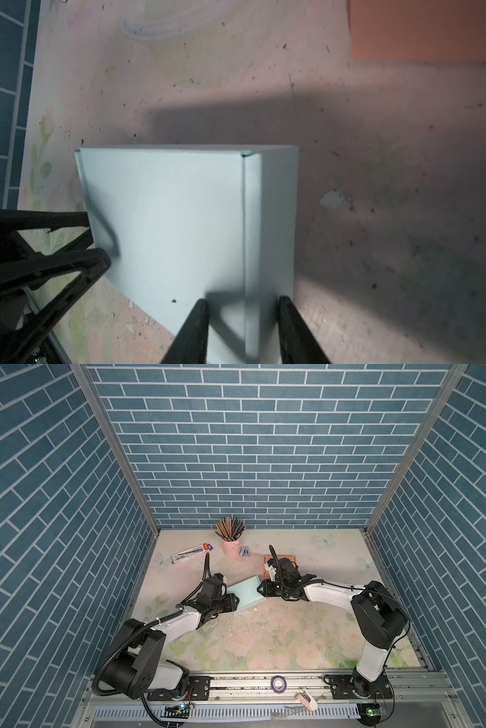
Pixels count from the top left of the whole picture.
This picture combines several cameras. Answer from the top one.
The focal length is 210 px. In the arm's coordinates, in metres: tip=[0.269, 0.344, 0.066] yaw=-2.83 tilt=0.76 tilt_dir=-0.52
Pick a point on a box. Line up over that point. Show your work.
Box: pixel (170, 214)
Going straight down, the gripper lands at: (237, 307)
Error right in the image ≈ -0.031 m
Error up in the image ≈ 0.040 m
Image right, in the arm's axes = (cos(yaw), sin(yaw)) = (cos(-2.83), sin(-2.83)) = (-0.952, -0.307)
Image up, in the arm's axes = (-sin(yaw), cos(yaw)) = (0.307, -0.952)
Move = error right * image right + error up * image up = -0.031 * (-0.952, -0.307) + 0.040 * (0.307, -0.952) = (0.042, -0.029) m
Target = tip + move = (0.269, 0.344) + (0.042, -0.029) = (0.311, 0.315) m
Distance to move = sqrt(0.042^2 + (-0.029)^2) = 0.051 m
Lined up to begin with (within 0.02 m)? 0.051 >= 0.02, so no
